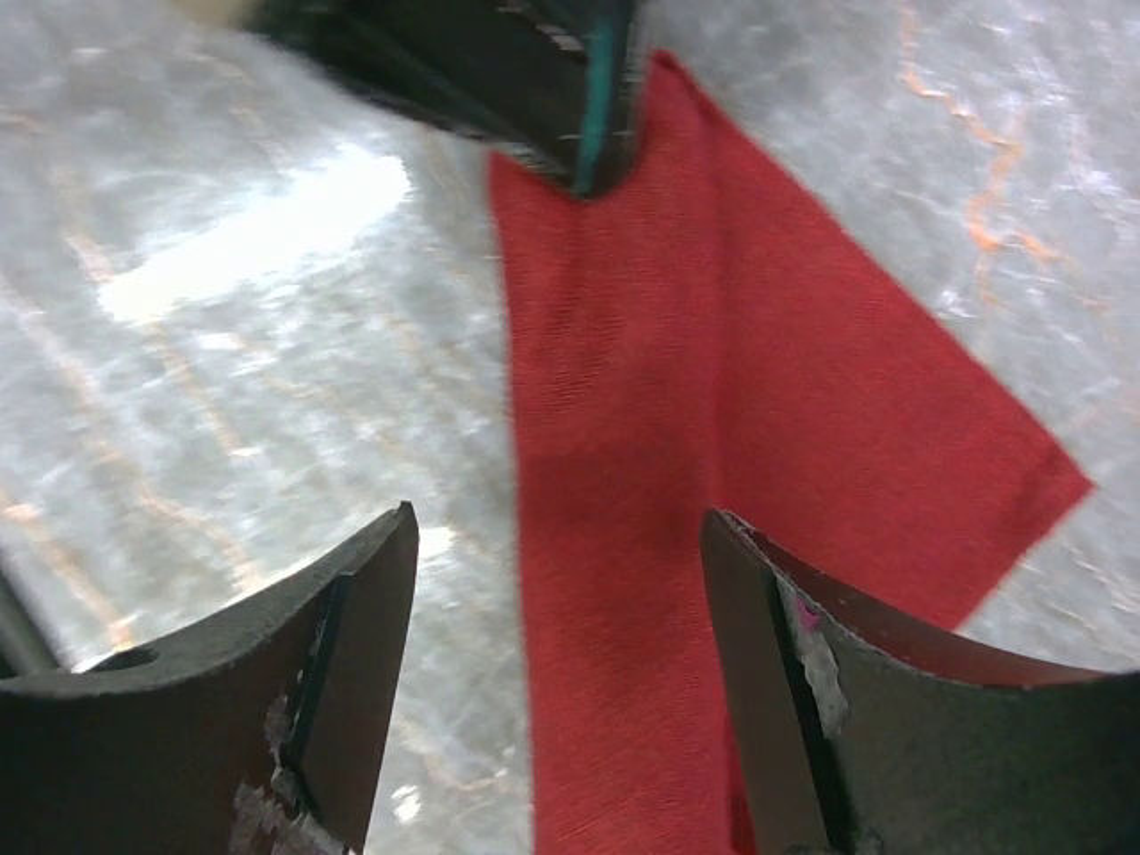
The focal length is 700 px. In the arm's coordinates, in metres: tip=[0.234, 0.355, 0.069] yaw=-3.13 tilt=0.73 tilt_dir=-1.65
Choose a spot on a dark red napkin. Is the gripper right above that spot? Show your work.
Dark red napkin: pixel (715, 351)
Where the gripper would land: (544, 477)
Error right in the picture ≈ 0.048 m
Error up in the picture ≈ 0.035 m
Picture right, in the arm's axes = (cos(yaw), sin(yaw)) = (cos(-3.13), sin(-3.13)) = (-1.000, -0.012)
Picture up, in the arm's axes = (-sin(yaw), cos(yaw)) = (0.012, -1.000)
Move = error right × picture right + error up × picture up = 0.048 × (-1.000, -0.012) + 0.035 × (0.012, -1.000) = (-0.048, -0.036) m
New position = tip + move = (0.234, 0.355) + (-0.048, -0.036) = (0.186, 0.319) m
Length of the move = √((-0.048)² + (-0.036)²) = 0.060 m
Lined up (within 0.02 m)? 0.060 ≥ 0.02, so no
